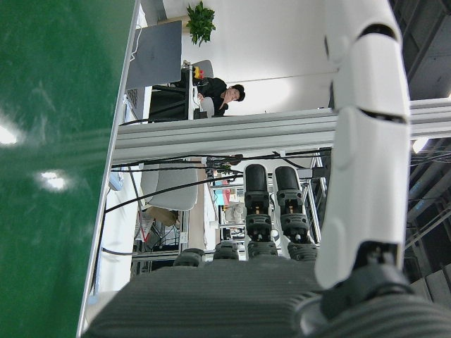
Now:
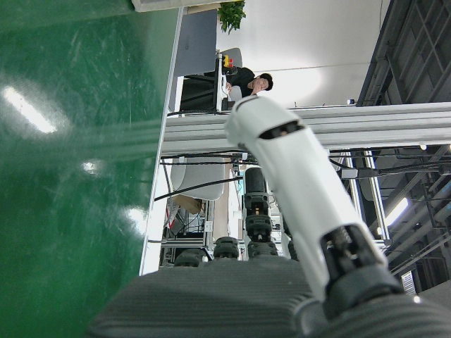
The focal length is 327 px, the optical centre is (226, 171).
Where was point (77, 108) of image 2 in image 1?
[12, 115]
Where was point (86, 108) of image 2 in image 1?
[23, 116]
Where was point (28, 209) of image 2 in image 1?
out of view
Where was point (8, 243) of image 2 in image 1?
out of view
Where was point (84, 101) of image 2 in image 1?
[21, 109]
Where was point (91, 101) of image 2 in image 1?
[29, 109]
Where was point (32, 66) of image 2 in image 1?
out of view
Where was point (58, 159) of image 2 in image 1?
out of view
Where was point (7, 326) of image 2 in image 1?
out of view
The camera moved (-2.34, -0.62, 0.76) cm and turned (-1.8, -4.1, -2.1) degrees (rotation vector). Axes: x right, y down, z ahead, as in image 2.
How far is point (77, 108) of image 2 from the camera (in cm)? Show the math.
In image 1: (12, 115)
Lens distortion: small
With the camera's turn undone = (12, 115) rotated by (1.8, 4.1, 2.1) degrees = (45, 100)
Shift in x = 45 − 77 = -32 px
Pixels from centre = 45 − 226 = -181 px
Depth = (focal length × move right − pixels from centre × move ahead) ÷ shift = (327 × (-2.34) − (-181) × 0.76) ÷ (-32) = (-765.18 − (-137.56)) ÷ (-32) = -627.62 ÷ (-32) = 19.6 cm
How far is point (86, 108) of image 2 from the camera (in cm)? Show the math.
In image 1: (23, 116)
Lens distortion: small
With the camera's turn undone = (23, 116) rotated by (1.8, 4.1, 2.1) degrees = (55, 101)
Shift in x = 55 − 86 = -31 px
Pixels from centre = 55 − 226 = -171 px
Depth = (focal length × move right − pixels from centre × move ahead) ÷ shift = (327 × (-2.34) − (-171) × 0.76) ÷ (-31) = (-765.18 − (-129.96)) ÷ (-31) = -635.22 ÷ (-31) = 20.5 cm
